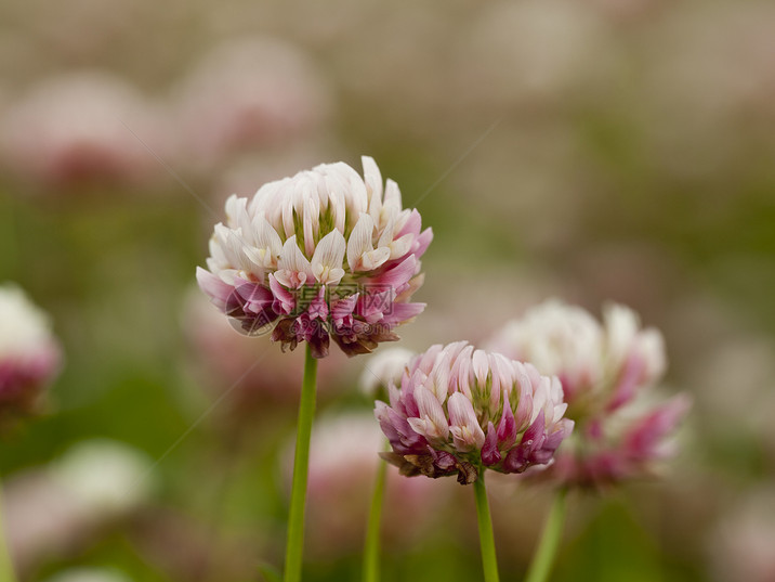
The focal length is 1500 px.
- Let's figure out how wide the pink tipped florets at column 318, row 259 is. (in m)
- Approx. 0.022 m.
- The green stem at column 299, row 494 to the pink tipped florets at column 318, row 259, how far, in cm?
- Approx. 2.2 cm.
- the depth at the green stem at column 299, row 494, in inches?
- Approx. 5.5 in.
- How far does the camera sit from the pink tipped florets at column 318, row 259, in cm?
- Approx. 14.2 cm.
